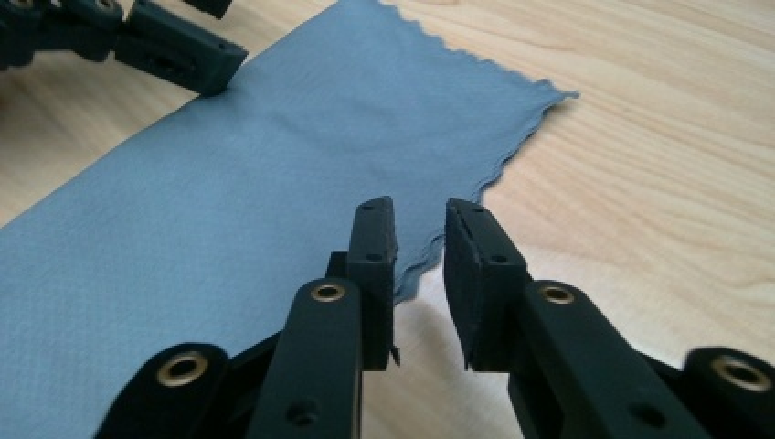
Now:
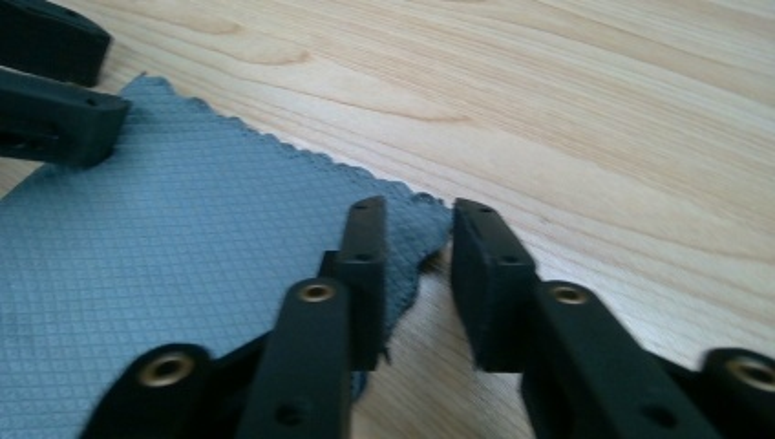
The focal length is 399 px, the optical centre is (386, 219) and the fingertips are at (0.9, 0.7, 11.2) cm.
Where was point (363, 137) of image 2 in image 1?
[498, 51]
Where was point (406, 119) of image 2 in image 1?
[528, 45]
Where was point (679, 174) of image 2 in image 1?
[728, 96]
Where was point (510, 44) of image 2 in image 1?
[608, 9]
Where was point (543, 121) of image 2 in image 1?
[629, 56]
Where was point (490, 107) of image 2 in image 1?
[591, 44]
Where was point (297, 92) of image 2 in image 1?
[451, 22]
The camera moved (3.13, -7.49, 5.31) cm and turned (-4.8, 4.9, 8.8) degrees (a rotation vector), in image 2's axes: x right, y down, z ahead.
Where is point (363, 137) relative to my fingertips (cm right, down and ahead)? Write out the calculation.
In image 1: (498, 51)
Lens distortion: small
With the camera's turn undone = (498, 51) rotated by (4.8, -4.9, -8.8) degrees = (436, 0)
Disparity in y = 0 - 137 = -137 px
Pixels from centre = 0 - 219 = -219 px
Depth = (focal length * move down - pixels from centre * move ahead) / disparity = (399 * (-7.49) - (-219) * 5.31) / (-137) = (-2988.51 - (-1162.89)) / (-137) = -1825.62 / (-137) = 13.3 cm
Right of the camera = (x - centre x) * depth / focal length = (363 - 386) * 13.3 / 399 = -0.8 cm
Down from the camera = (y - centre y) * depth / focal length = (137 - 219) * 13.3 / 399 = -2.7 cm
Offset = (right, down, depth) - fingertips = (-0.8, -2.7, 13.3) - (0.9, 0.7, 11.2) = (-1.7, -3.4, 2.1) cm
If I closed now, would that point be between the fingertips? no
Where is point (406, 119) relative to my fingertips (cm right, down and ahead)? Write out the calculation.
In image 1: (528, 45)
Lens distortion: small
With the camera's turn undone = (528, 45) rotated by (4.8, -4.9, -8.8) degrees = (465, -9)
Disparity in y = -9 - 119 = -128 px
Pixels from centre = -9 - 219 = -228 px
Depth = (focal length * move down - pixels from centre * move ahead) / disparity = (399 * (-7.49) - (-228) * 5.31) / (-128) = (-2988.51 - (-1210.68)) / (-128) = -1777.83 / (-128) = 13.9 cm
Right of the camera = (x - centre x) * depth / focal length = (406 - 386) * 13.9 / 399 = 0.7 cm
Down from the camera = (y - centre y) * depth / focal length = (119 - 219) * 13.9 / 399 = -3.5 cm
Offset = (right, down, depth) - fingertips = (0.7, -3.5, 13.9) - (0.9, 0.7, 11.2) = (-0.2, -4.2, 2.7) cm
If I closed now, would that point be between the fingertips? no
